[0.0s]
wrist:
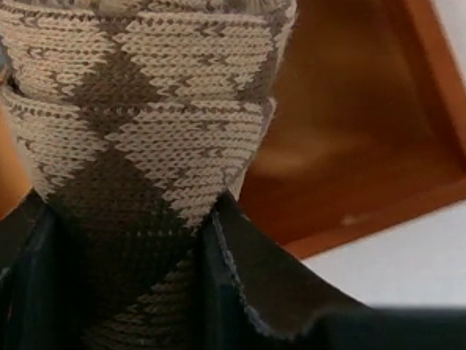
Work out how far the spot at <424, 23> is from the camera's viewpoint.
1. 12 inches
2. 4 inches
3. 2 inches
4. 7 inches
4
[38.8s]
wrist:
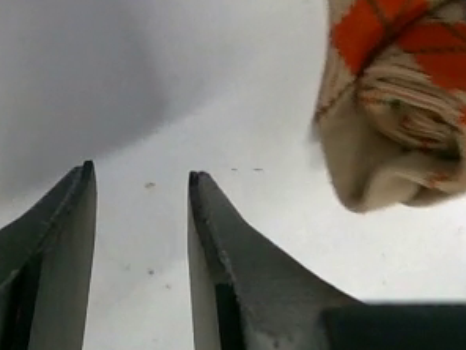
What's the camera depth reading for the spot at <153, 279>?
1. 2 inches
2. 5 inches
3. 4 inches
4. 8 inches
4
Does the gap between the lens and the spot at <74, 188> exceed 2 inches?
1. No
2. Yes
2
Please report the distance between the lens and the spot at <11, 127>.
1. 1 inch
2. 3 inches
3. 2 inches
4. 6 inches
4
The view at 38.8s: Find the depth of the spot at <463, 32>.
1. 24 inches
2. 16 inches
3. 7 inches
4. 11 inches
3
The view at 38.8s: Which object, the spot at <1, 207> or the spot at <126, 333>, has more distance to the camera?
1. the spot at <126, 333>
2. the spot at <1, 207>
1
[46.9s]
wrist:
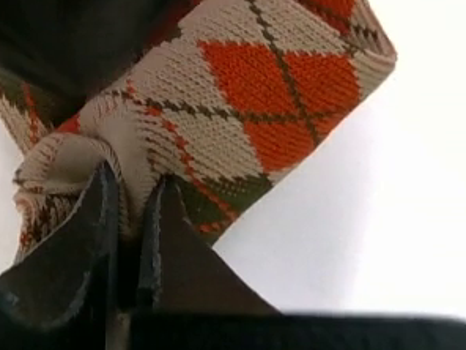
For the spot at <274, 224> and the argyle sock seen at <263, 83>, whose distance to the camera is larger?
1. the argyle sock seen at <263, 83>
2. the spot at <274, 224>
2
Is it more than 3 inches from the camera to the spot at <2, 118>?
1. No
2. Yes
2
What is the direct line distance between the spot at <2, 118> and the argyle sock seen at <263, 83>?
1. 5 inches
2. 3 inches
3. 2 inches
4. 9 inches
2
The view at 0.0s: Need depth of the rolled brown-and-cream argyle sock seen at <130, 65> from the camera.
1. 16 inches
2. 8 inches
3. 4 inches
3
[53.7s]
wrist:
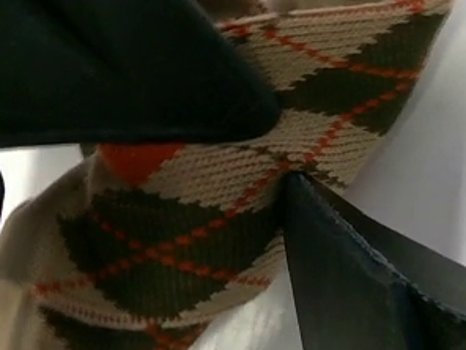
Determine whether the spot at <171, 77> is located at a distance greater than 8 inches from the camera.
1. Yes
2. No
2
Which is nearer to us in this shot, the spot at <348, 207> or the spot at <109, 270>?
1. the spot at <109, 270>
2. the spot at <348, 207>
2
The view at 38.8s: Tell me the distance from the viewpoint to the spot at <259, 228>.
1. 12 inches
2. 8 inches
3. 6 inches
2
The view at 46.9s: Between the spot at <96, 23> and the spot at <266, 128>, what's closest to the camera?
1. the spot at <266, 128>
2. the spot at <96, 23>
2
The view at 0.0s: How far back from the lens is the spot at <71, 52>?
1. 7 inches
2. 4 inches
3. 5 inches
2
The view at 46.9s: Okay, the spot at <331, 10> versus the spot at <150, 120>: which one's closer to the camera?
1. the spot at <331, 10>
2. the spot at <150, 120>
2
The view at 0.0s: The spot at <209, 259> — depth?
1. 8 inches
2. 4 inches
2
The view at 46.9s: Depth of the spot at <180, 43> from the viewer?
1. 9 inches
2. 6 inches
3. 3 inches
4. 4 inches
2
